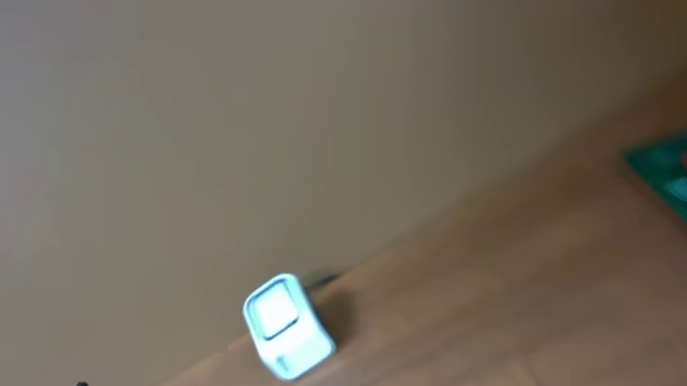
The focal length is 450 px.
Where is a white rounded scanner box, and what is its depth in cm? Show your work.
Pixel: (290, 337)
Opposite edges: (262, 287), (308, 370)
Span in pixels = √((308 - 262)² + (370 - 287)²) = 95 px
True span ≈ 13.9 cm
Distance from the camera = focal length × true span / span in pixels = 450 × 13.9 / 95 = 65.8 cm
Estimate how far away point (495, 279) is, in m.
0.55
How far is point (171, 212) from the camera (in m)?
0.65
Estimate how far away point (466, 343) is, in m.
0.51
